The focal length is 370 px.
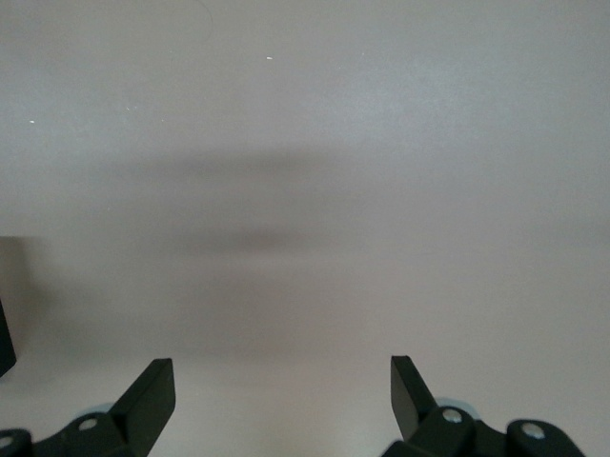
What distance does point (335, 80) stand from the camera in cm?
45.7

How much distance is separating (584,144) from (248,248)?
1.492 feet

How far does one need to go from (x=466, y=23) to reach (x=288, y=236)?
1.121 feet

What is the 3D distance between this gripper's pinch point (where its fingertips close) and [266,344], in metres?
0.418

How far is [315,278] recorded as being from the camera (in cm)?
52.8

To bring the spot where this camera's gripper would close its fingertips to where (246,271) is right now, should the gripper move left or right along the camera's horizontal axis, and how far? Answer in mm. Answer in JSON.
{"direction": "left", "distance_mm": 77}

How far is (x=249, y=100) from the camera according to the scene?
47.1cm

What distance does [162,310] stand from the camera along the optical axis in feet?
1.841

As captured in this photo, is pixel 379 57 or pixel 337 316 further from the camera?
pixel 337 316

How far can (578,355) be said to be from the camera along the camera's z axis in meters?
0.529

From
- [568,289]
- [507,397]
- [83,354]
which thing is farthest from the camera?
[83,354]

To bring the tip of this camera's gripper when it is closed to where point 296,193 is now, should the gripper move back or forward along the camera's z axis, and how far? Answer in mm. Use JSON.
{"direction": "forward", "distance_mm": 334}

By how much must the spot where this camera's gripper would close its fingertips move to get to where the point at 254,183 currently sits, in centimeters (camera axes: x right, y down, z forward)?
(-6.1, -12.3, 33.5)

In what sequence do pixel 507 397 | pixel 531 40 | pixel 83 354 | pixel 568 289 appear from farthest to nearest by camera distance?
1. pixel 83 354
2. pixel 507 397
3. pixel 568 289
4. pixel 531 40

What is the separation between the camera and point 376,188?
1.602 feet

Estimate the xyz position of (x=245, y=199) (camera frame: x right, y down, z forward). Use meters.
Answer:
(-0.085, -0.042, 0.506)

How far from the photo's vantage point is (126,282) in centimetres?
55.3

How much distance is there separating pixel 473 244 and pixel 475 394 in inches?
9.54

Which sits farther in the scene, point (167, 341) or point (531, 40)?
point (167, 341)

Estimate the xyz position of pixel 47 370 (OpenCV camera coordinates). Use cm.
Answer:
(-43.3, 23.5, 60.8)

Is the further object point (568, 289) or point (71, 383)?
point (71, 383)

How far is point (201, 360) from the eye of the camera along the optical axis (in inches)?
22.78

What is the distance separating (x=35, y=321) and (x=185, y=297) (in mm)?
257

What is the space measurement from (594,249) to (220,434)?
629 mm

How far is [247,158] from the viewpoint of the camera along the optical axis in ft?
1.611

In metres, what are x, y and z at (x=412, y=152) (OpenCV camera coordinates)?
(0.135, -0.099, 0.473)

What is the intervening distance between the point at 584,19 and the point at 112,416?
0.572 meters
